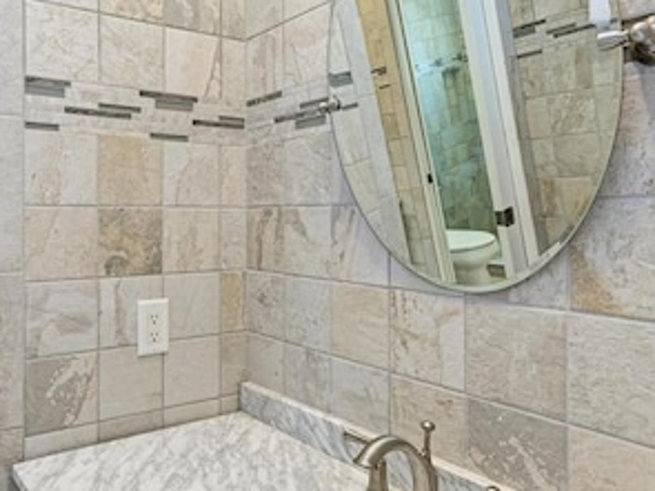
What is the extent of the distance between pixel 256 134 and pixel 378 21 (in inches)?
16.0

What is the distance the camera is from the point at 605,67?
0.80 m

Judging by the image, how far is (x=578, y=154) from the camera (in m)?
0.83

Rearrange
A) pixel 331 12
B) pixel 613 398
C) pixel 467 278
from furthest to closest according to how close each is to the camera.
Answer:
pixel 331 12 > pixel 467 278 > pixel 613 398

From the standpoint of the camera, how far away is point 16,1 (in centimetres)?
98

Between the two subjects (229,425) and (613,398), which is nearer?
(613,398)

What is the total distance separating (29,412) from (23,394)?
4cm

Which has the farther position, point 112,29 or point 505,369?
point 112,29

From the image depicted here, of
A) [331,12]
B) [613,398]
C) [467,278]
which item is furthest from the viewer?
[331,12]

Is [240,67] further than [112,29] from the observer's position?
Yes

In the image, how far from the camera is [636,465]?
2.62 ft

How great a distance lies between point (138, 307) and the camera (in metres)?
1.19

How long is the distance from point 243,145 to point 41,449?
801 mm

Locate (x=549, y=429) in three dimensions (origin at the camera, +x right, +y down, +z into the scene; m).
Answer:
(0.29, 0.25, 0.88)

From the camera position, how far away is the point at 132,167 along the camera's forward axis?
1.17m

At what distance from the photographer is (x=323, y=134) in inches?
47.3

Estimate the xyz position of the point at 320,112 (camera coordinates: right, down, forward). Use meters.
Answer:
(-0.02, -0.28, 1.20)

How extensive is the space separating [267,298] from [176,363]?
0.84 ft

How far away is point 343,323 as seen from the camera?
1.17 meters

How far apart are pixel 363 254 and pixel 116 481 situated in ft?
2.02

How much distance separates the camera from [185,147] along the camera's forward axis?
126cm

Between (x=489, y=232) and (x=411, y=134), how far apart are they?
0.76 feet

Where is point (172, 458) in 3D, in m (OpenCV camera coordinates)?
(-0.31, 0.42, 1.10)
